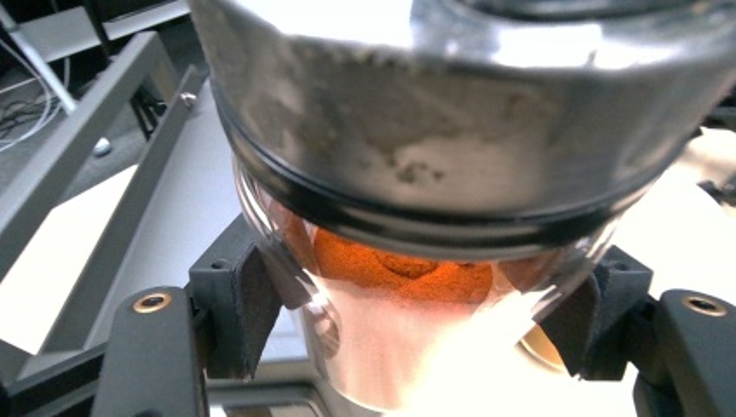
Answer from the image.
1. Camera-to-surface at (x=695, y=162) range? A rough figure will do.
33 cm
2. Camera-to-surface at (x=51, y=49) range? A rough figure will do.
178 cm
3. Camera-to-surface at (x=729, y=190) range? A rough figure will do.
30 cm
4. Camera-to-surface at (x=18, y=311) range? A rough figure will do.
28 cm
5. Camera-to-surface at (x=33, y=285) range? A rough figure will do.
29 cm
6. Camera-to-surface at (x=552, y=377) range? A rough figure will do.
23 cm
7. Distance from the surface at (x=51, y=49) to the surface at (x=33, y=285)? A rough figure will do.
210 cm
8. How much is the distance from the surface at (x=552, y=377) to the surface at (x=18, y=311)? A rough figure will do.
38 cm
